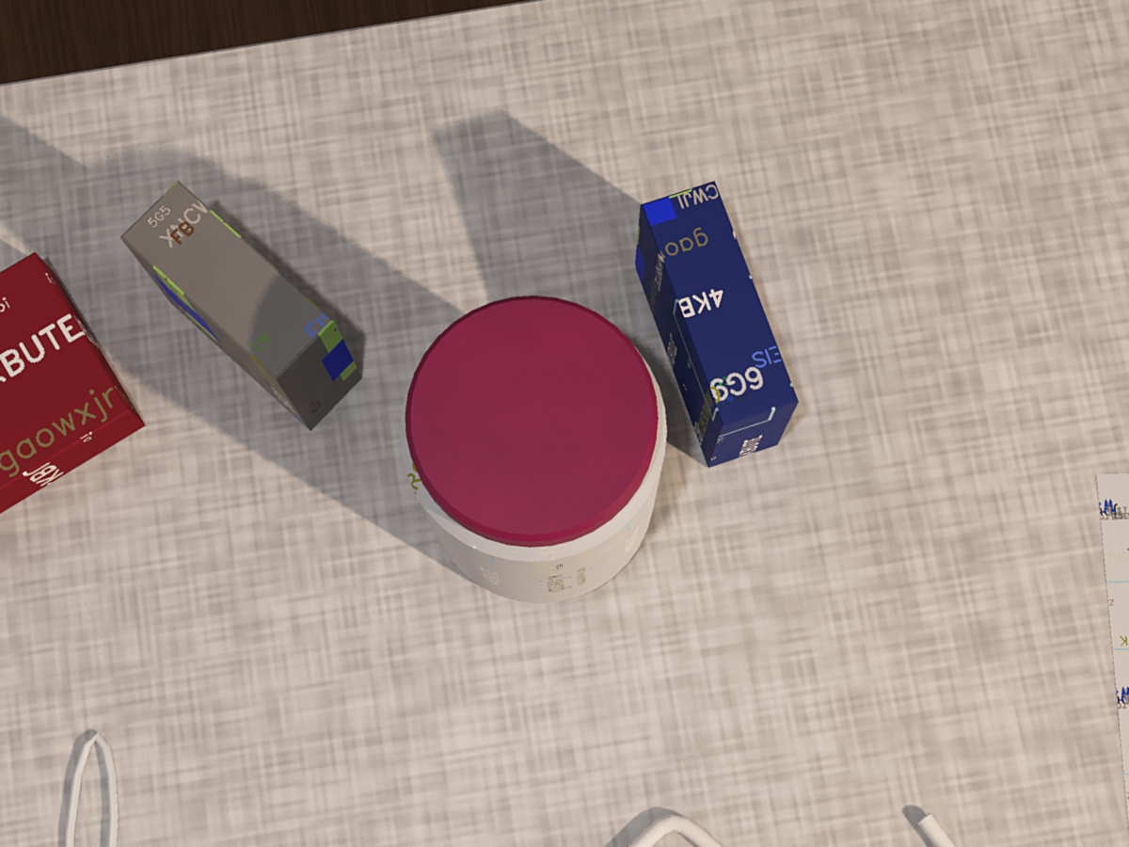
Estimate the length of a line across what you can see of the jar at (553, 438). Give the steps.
Actual size ≈ 8.7 cm
Edges: (421, 503), (659, 388)
Size in pixels = √((659 - 421)² + (503 - 388)²) = 264 px
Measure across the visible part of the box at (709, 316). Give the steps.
Actual size ≈ 10.6 cm
Edges: (666, 196), (758, 449)
Size in pixels = √((758 - 666)² + (449 - 196)²) = 269 px
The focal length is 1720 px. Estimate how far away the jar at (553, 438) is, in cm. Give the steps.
Depth = focal length × actual size / size in pixels = 1720 × 8.7 / 264 = 56.7 cm
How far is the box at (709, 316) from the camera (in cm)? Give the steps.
Depth = focal length × actual size / size in pixels = 1720 × 10.6 / 269 = 67.8 cm
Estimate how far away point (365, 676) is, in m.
0.663
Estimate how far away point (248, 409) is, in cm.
68.8
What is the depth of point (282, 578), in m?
0.672
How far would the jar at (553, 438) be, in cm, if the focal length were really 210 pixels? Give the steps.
Depth = focal length × actual size / size in pixels = 210 × 8.7 / 264 = 6.9 cm
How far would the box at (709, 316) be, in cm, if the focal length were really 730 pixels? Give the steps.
Depth = focal length × actual size / size in pixels = 730 × 10.6 / 269 = 28.8 cm
